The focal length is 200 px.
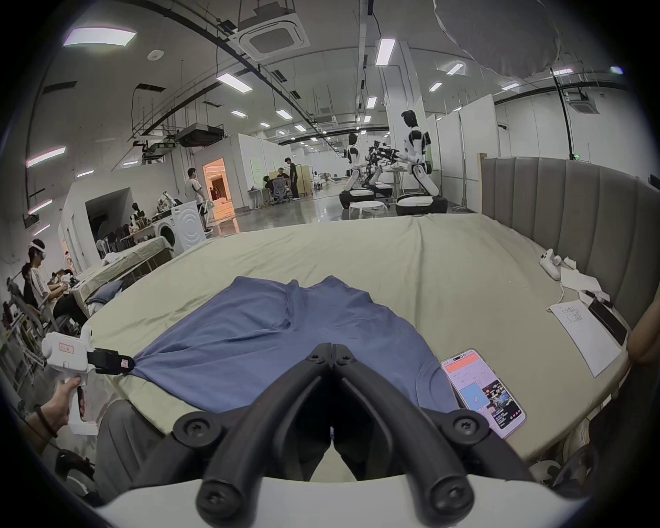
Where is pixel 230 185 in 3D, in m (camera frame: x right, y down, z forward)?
(-3.888, -3.086, 6.638)

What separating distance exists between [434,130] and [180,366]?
499.4cm

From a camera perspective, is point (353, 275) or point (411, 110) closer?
point (353, 275)

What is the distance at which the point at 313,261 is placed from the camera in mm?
639

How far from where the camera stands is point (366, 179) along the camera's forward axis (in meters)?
4.91

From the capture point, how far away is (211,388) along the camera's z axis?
23.2cm

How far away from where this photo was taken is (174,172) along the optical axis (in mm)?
5589

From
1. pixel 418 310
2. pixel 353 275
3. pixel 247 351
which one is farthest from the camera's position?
pixel 353 275

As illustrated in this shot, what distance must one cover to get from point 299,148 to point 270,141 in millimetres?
1328

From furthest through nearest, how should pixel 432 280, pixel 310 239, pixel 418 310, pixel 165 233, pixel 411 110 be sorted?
pixel 165 233
pixel 411 110
pixel 310 239
pixel 432 280
pixel 418 310

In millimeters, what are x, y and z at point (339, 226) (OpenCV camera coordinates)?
(53, -202, 1028)

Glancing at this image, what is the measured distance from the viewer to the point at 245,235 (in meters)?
1.18

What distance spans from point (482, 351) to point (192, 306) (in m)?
0.68

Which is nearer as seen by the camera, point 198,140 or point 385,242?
point 385,242

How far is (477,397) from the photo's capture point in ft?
0.54

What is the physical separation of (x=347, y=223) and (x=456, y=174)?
3208mm

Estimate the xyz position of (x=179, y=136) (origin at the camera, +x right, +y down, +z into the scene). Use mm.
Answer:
(-5077, -4294, 4348)

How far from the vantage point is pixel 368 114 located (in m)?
6.34

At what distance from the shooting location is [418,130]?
1.90m

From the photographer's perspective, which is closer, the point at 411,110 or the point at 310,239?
the point at 310,239

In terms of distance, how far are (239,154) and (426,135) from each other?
669.6cm

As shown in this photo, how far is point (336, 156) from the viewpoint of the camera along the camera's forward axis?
273.53 inches

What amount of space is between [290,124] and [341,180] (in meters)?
3.29
